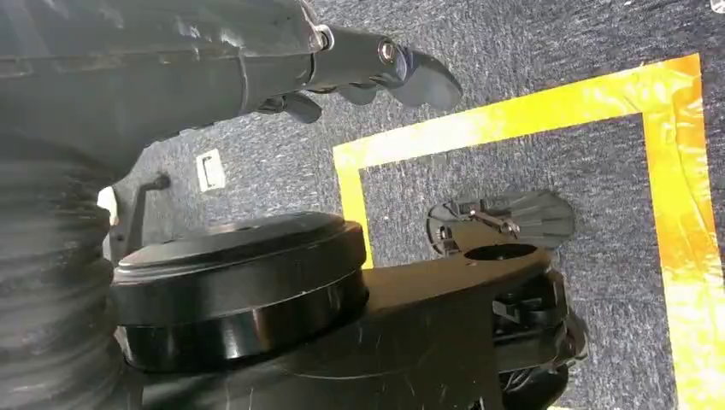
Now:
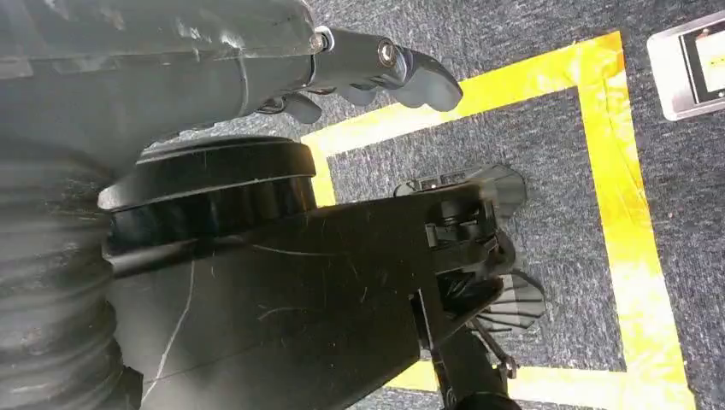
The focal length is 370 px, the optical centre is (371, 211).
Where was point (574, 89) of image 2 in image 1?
[639, 116]
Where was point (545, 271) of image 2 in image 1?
[591, 310]
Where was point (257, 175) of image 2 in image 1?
[305, 286]
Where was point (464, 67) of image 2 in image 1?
[513, 85]
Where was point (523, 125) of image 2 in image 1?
[576, 152]
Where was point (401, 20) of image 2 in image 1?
[445, 31]
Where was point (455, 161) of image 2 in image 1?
[497, 184]
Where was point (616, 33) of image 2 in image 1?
[695, 56]
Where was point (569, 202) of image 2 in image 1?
[624, 238]
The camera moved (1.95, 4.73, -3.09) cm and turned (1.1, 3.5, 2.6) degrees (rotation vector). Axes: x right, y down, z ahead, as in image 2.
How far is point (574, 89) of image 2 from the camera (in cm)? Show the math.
In image 1: (639, 116)
Lens distortion: small
Corrected for the turn = (639, 116) rotated by (-1.1, -3.5, -2.6) degrees = (601, 116)
Parallax in x = 601 − 574 = 27 px
Pixels from centre = 601 − 371 = 230 px
Depth = (focal length × move right − pixels from centre × move ahead) / parallax = (370 × 1.95 − 230 × (-3.09)) / 27 = (721.5 − (-710.7)) / 27 = 1432.2 / 27 = 53.0 cm
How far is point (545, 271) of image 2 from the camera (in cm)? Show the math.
In image 1: (591, 310)
Lens distortion: small
Corrected for the turn = (591, 310) rotated by (-1.1, -3.5, -2.6) degrees = (567, 305)
Parallax in y = 305 − 271 = 34 px
Pixels from centre = 305 − 211 = 94 px
Depth = (focal length × move down − pixels from centre × move ahead) / parallax = (370 × 4.73 − 94 × (-3.09)) / 34 = (1750.1 − (-290.46)) / 34 = 2040.56 / 34 = 60.0 cm
